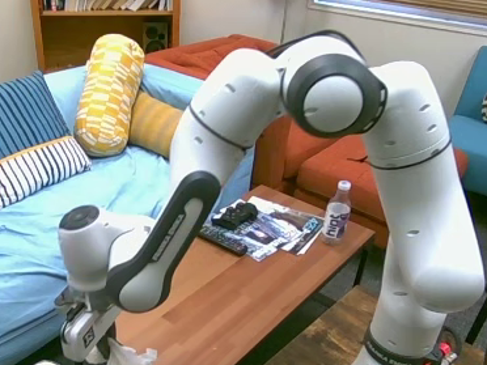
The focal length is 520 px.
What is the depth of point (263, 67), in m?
0.692
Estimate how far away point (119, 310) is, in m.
1.000
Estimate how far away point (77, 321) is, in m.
0.902
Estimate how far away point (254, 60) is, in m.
0.692
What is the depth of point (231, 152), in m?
0.736
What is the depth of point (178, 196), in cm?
73.2
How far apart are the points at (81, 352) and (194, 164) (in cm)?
40.0
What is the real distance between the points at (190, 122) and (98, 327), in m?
0.417
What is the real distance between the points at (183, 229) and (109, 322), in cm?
30.8
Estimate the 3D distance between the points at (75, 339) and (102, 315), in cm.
7.6
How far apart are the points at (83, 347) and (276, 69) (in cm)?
55.2
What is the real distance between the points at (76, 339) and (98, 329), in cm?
6.0
